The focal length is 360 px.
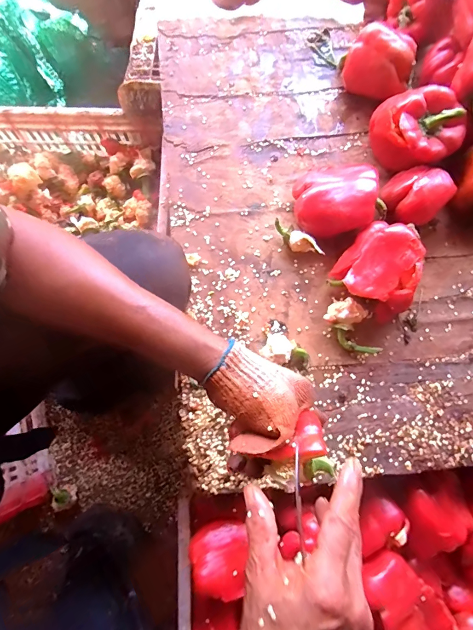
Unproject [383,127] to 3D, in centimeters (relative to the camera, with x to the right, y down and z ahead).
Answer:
(19.6, -25.1, 48.1)

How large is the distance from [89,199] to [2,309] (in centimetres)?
39.5

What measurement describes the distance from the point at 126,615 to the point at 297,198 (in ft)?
2.063

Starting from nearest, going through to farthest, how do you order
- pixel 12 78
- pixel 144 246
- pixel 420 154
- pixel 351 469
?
pixel 351 469 → pixel 144 246 → pixel 420 154 → pixel 12 78

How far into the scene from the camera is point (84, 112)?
64.2cm

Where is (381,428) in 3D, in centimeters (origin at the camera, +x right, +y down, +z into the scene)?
(18.9, 14.7, 46.8)

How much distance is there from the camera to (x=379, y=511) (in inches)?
19.05

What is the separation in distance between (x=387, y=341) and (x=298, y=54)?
1.604 ft

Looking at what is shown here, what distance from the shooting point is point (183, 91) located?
0.567 m

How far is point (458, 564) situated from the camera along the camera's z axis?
1.701 ft

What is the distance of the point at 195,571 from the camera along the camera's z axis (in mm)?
440

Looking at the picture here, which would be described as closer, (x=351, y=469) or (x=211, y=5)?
(x=351, y=469)

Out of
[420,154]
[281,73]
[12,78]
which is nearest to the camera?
[420,154]

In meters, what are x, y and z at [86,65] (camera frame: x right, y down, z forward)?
(-0.369, -0.615, 0.885)

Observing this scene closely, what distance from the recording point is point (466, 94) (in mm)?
474

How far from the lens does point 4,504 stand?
61.0 centimetres

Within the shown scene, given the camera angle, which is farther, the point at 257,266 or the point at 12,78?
the point at 12,78

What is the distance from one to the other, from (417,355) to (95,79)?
970mm

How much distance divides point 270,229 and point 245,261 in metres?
0.062

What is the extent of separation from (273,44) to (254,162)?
0.747 feet

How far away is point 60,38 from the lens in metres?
0.833

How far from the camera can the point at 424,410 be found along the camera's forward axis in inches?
18.68

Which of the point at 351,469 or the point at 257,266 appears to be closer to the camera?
the point at 351,469
